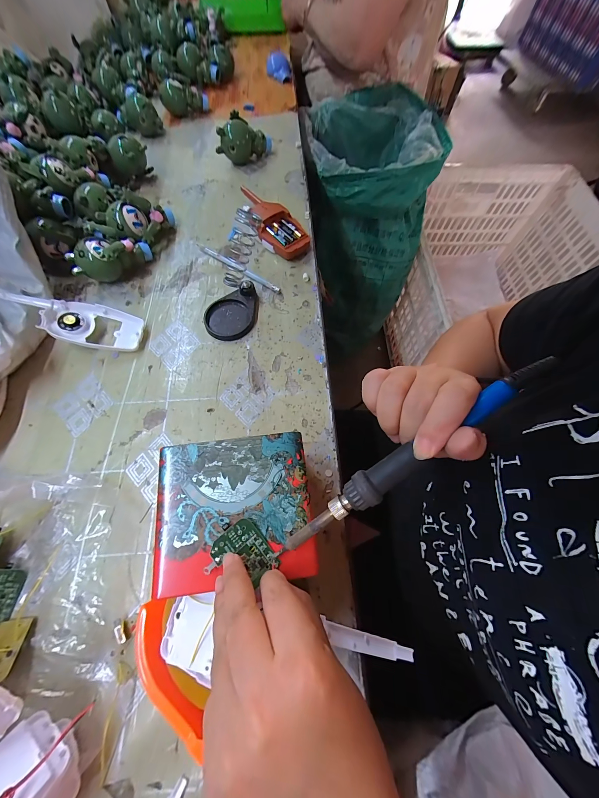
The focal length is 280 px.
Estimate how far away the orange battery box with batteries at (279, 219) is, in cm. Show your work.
Edge pixels: (241, 186), (302, 256)
Actual size ≈ 15.0 cm
Size in the image = sqrt((302 - 241)^2 + (256 - 186)^2) = 93 px
Depth = focal length * actual size / size in the image = 280 * 15.0 / 93 = 45.2 cm
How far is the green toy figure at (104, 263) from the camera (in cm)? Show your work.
Edge pixels: (65, 254), (152, 259)
Actual size ≈ 12.5 cm
Size in the image = sqrt((152 - 65)^2 + (259 - 254)^2) = 87 px
Depth = focal length * actual size / size in the image = 280 * 12.5 / 87 = 40.2 cm
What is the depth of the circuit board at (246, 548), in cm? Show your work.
Edge pixels: (214, 541), (259, 585)
Actual size ≈ 4.4 cm
Size in the image = sqrt((259 - 214)^2 + (585 - 541)^2) = 63 px
Depth = focal length * actual size / size in the image = 280 * 4.4 / 63 = 19.6 cm
